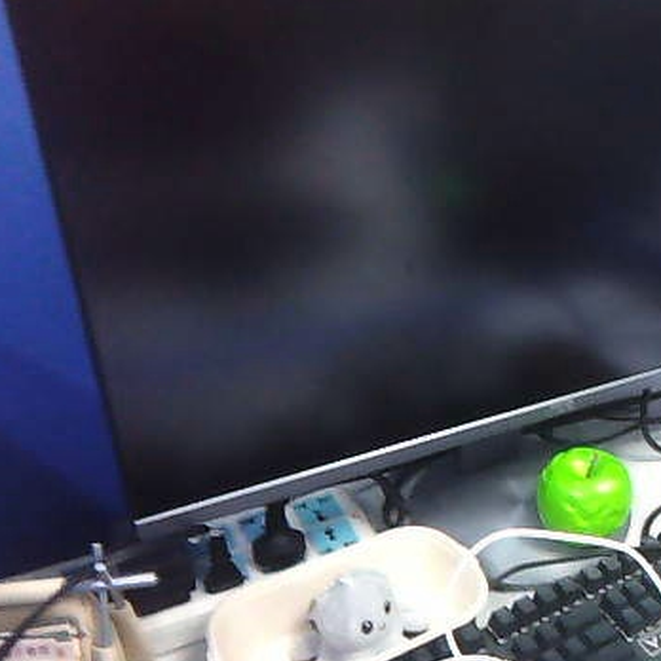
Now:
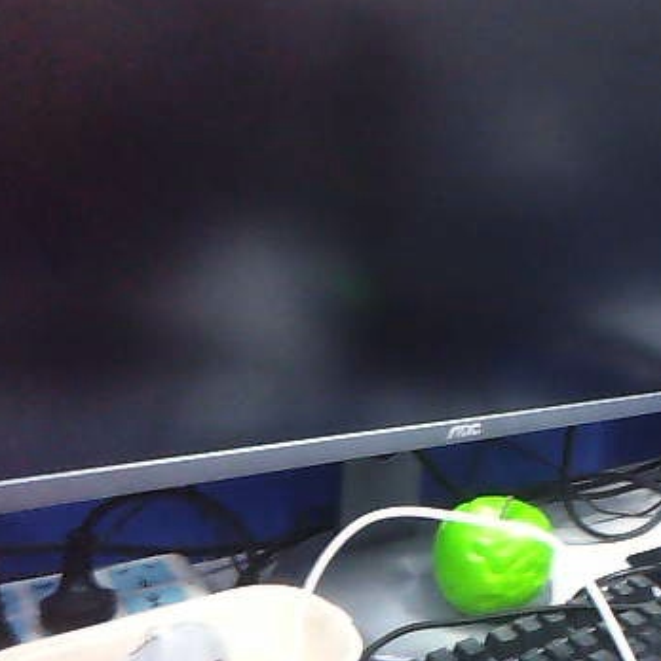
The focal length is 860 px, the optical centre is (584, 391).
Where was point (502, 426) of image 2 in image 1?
[594, 399]
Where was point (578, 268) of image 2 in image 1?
[658, 267]
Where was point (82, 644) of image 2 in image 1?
[289, 582]
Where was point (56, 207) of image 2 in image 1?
[253, 308]
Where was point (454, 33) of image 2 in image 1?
[552, 103]
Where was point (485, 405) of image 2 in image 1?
[577, 385]
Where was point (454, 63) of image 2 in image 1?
[552, 128]
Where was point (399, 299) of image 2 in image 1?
[508, 321]
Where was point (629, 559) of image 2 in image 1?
out of view
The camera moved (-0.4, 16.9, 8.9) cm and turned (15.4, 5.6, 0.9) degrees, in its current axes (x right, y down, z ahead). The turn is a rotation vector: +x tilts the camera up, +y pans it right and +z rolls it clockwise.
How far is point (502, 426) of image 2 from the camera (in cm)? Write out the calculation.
In image 1: (594, 399)
Lens distortion: small
Without the rotation = (594, 399) rotated by (-15.4, -5.6, -0.9) degrees = (510, 638)
Parallax in y = 638 − 426 = 212 px
Pixels from centre = 638 − 391 = 247 px
Depth = (focal length × move down − pixels from centre × move ahead) ÷ parallax = (860 × 16.9 − 247 × 8.9) ÷ 212 = (14534 − 2198.3) ÷ 212 = 12335.7 ÷ 212 = 58.2 cm
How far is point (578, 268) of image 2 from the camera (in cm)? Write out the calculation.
In image 1: (658, 267)
Lens distortion: small
Without the rotation = (658, 267) rotated by (-15.4, -5.6, -0.9) degrees = (573, 499)
Parallax in y = 499 − 268 = 231 px
Pixels from centre = 499 − 391 = 108 px
Depth = (focal length × move down − pixels from centre × move ahead) ÷ parallax = (860 × 16.9 − 108 × 8.9) ÷ 231 = (14534 − 961.2) ÷ 231 = 13572.8 ÷ 231 = 58.8 cm
